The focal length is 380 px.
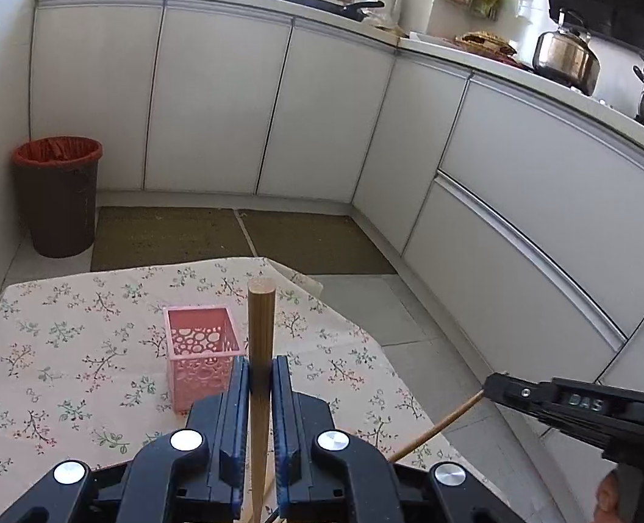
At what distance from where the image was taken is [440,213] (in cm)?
108.2

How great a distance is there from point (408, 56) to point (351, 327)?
39.85 inches

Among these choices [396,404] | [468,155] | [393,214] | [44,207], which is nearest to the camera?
[396,404]

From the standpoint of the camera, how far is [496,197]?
0.891 metres

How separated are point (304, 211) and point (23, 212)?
40.21 inches

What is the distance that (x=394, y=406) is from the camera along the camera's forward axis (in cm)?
48.4

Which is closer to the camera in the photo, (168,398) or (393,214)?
(168,398)

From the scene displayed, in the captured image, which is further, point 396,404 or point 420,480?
point 396,404

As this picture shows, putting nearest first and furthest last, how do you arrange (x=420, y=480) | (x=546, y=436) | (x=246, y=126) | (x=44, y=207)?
1. (x=420, y=480)
2. (x=546, y=436)
3. (x=44, y=207)
4. (x=246, y=126)

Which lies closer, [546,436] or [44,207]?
[546,436]

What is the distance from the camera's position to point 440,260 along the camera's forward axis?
1085mm

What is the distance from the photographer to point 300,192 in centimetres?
141.1

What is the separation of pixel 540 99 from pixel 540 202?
0.249m

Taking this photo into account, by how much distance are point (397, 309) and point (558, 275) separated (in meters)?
0.527

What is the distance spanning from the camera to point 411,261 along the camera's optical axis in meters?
1.198

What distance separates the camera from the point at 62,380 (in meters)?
0.352

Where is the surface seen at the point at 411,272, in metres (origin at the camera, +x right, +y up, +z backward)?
(0.302, -0.036, -1.235)

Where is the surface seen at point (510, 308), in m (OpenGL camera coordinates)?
(0.474, -0.109, -0.853)

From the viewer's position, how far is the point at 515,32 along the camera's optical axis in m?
1.264

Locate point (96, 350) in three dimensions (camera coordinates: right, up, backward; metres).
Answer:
(-0.283, -0.113, -0.406)

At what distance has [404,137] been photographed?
120.9 centimetres

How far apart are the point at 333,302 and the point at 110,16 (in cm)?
106.7

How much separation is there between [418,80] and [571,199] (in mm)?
662
